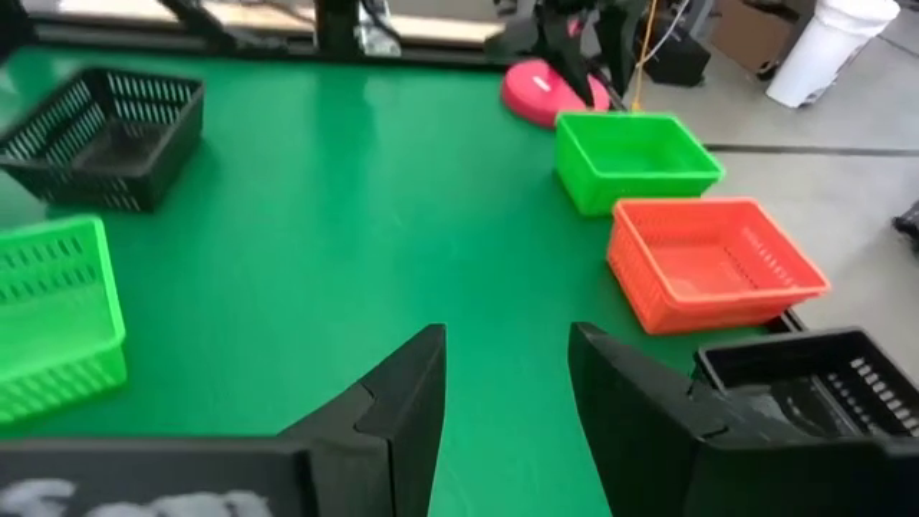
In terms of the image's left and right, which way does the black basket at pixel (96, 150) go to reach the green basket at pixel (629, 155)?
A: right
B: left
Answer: A
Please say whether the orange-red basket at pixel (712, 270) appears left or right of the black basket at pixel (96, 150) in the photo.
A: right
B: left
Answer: A
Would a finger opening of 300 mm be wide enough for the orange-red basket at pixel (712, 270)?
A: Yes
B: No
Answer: A
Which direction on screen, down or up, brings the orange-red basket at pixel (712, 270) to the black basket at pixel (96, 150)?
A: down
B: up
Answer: B
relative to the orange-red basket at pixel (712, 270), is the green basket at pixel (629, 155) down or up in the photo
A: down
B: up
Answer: B
